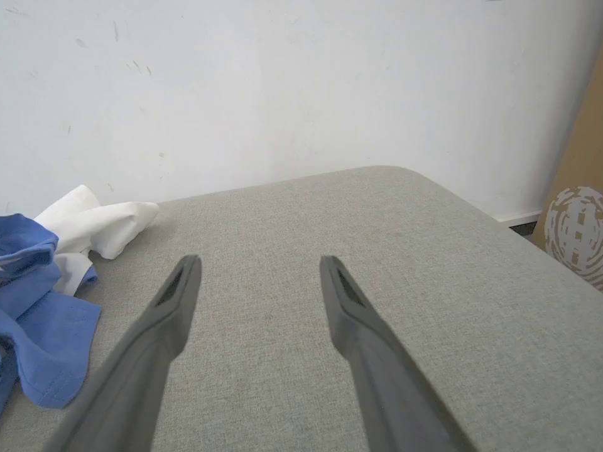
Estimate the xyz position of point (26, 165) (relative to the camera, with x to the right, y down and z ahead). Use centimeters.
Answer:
(-53.9, -12.0, 53.8)

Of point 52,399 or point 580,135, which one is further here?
point 580,135

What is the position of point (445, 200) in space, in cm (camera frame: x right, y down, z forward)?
(18.8, -3.3, 43.3)

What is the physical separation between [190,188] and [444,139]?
0.567m

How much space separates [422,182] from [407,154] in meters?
0.257

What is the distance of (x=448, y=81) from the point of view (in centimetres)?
65.1

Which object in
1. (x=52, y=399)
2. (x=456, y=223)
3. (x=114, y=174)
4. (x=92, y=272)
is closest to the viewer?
(x=52, y=399)

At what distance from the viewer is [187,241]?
1.189ft

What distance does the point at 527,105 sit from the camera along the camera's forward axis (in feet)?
2.384

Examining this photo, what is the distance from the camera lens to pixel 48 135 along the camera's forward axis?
0.520m

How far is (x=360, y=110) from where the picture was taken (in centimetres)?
63.9

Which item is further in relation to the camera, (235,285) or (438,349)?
(235,285)

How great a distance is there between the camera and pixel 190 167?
2.026ft

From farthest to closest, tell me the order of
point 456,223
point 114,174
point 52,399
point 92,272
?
point 114,174 → point 456,223 → point 92,272 → point 52,399

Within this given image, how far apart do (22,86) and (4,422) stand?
0.545 metres

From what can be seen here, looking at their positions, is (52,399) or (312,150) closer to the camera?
(52,399)

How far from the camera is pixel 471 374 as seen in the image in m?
0.223

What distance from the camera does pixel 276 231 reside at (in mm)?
370

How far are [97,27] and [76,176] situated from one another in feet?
0.920

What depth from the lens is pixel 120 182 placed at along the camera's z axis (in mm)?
600

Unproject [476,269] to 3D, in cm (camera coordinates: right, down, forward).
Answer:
(16.2, 4.1, 30.9)

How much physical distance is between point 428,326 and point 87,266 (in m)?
0.311

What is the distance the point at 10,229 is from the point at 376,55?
61.5cm
